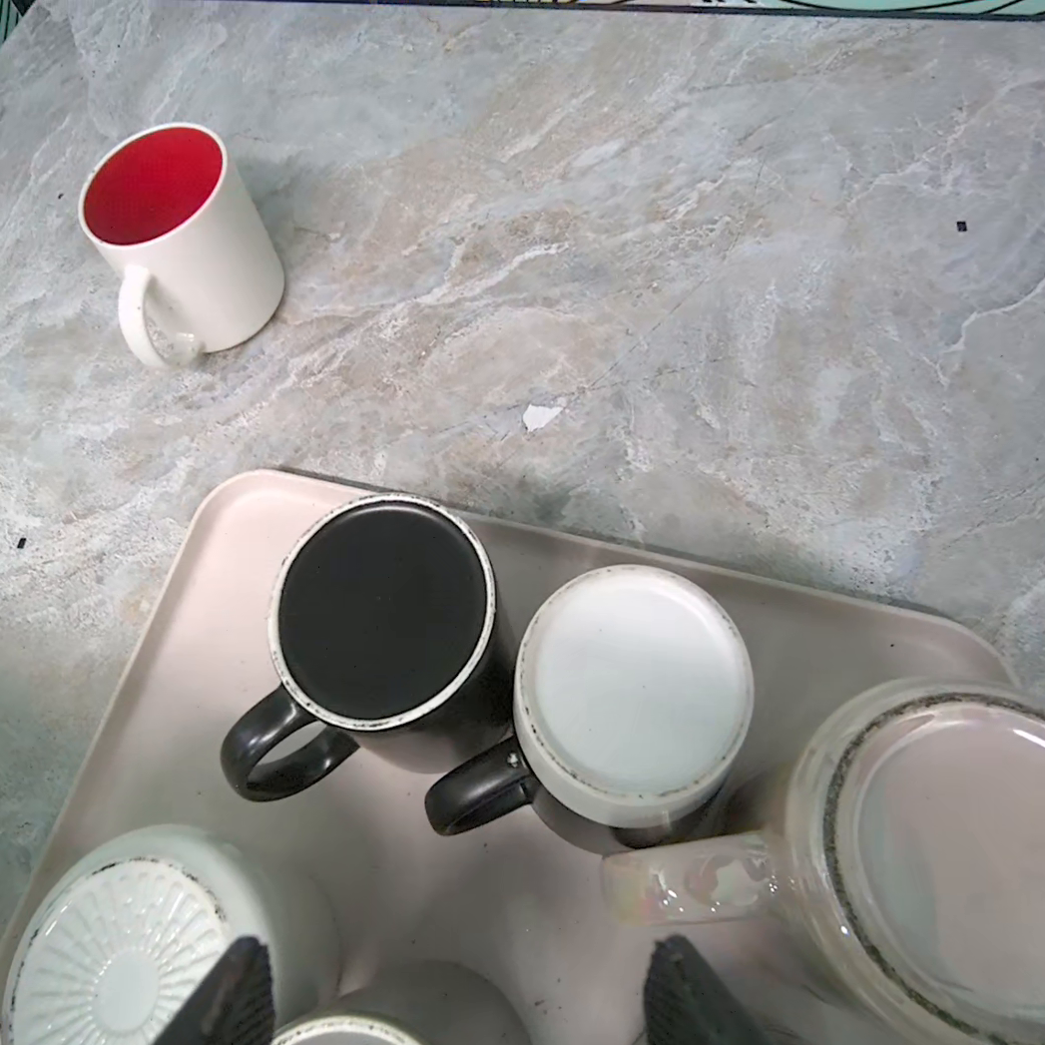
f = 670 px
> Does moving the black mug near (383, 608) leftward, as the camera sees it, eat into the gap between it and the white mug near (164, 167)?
Yes
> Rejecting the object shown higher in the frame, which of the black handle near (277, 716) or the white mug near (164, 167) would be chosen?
The black handle
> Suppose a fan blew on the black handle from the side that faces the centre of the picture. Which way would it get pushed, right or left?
Left
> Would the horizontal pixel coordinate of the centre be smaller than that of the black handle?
No
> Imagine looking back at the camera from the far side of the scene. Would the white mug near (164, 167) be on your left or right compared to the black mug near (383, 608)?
Right
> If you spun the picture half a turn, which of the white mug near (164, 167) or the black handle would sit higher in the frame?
The black handle
